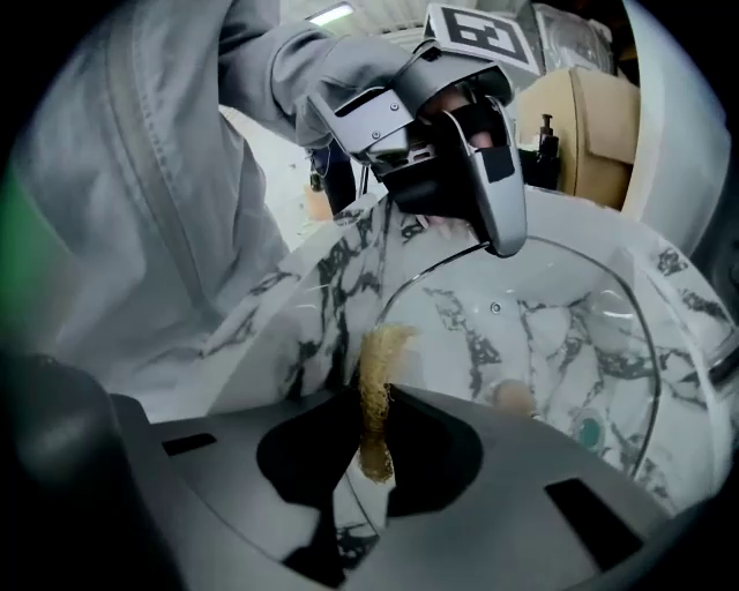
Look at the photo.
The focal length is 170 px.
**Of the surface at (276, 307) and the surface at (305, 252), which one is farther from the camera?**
the surface at (305, 252)

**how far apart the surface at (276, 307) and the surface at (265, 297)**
1.3 centimeters

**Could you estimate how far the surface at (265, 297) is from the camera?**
7.2 centimeters

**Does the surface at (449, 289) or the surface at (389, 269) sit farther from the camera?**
the surface at (449, 289)

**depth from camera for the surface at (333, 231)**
11.1 centimeters

